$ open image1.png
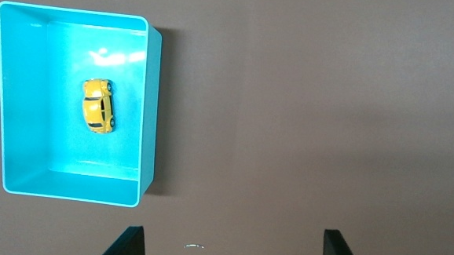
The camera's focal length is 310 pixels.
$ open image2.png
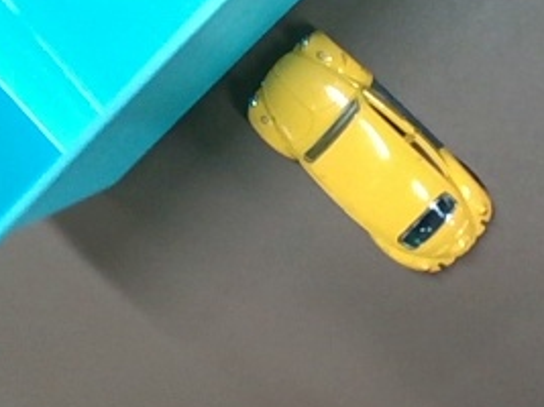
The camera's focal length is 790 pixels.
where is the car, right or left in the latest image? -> Right
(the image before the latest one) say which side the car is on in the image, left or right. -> Left
